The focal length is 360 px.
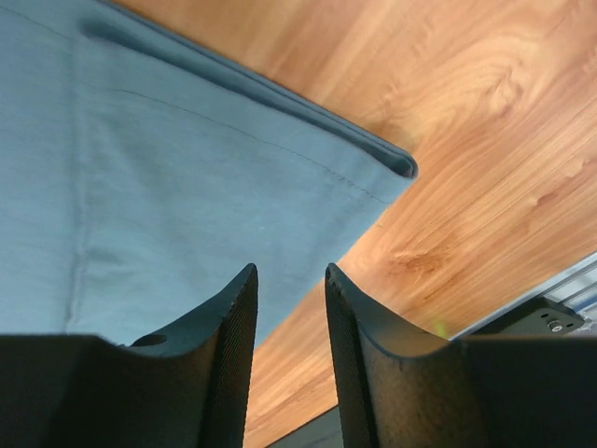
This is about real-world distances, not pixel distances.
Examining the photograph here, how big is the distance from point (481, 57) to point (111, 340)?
0.288m

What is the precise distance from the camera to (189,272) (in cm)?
22.0

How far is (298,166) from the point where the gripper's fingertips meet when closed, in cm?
5.3

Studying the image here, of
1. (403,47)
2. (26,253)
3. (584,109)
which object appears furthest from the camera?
(26,253)

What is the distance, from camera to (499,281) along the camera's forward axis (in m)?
0.268

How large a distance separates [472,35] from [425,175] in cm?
6.8

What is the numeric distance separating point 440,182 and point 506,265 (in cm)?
10.9

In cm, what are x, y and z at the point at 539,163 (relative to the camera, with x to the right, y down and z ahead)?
(13.0, -3.1, 18.9)

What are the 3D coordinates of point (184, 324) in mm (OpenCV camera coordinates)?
(-26, 24, 84)

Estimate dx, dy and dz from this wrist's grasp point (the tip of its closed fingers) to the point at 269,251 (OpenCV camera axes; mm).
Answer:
(-14, -3, 65)

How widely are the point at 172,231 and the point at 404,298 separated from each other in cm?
17.4

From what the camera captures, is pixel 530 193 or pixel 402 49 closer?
pixel 402 49

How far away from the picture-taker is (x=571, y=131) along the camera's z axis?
17.6cm

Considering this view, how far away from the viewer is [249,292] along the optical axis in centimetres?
11.7

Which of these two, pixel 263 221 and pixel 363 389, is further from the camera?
pixel 263 221

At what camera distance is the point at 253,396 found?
37.6cm

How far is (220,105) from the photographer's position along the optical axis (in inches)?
5.76

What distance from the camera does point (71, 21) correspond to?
0.120 m

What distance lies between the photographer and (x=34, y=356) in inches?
1.30

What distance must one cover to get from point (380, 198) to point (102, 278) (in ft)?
0.555

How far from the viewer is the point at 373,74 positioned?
0.477ft

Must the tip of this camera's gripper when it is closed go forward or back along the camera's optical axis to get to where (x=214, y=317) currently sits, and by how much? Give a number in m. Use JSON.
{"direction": "back", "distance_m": 0.061}

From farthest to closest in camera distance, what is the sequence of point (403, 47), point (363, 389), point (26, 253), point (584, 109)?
point (26, 253), point (584, 109), point (403, 47), point (363, 389)

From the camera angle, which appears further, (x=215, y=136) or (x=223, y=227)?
(x=223, y=227)

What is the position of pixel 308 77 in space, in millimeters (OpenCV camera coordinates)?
(6, -58, 144)

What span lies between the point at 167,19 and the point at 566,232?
26.0 cm

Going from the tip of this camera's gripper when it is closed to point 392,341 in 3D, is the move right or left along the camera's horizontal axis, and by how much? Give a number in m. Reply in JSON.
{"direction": "right", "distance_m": 0.021}
